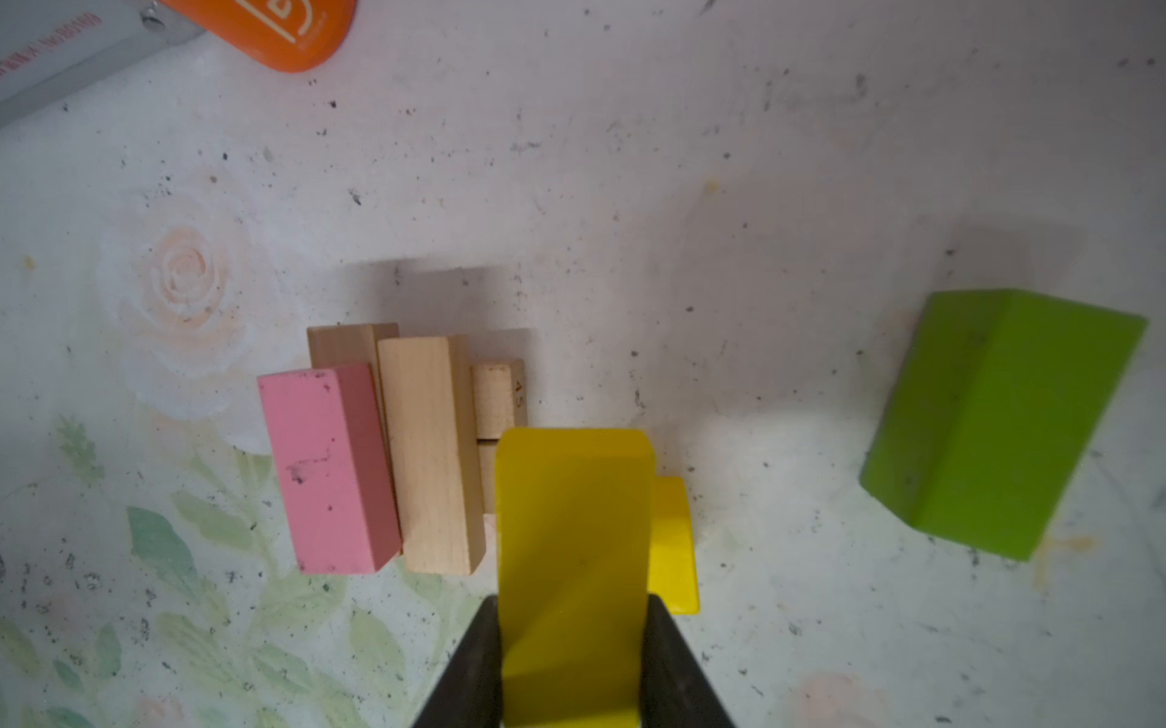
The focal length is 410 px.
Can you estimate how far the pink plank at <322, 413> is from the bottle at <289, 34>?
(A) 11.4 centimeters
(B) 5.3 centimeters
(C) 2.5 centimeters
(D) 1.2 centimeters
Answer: (A)
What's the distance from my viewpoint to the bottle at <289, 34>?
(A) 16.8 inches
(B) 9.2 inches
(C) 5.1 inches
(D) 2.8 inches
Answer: (C)
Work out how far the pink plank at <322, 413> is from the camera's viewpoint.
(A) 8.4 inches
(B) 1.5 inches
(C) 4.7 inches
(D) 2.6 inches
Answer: (C)
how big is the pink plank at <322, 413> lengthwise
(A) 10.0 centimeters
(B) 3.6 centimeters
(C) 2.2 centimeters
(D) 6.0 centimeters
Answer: (D)
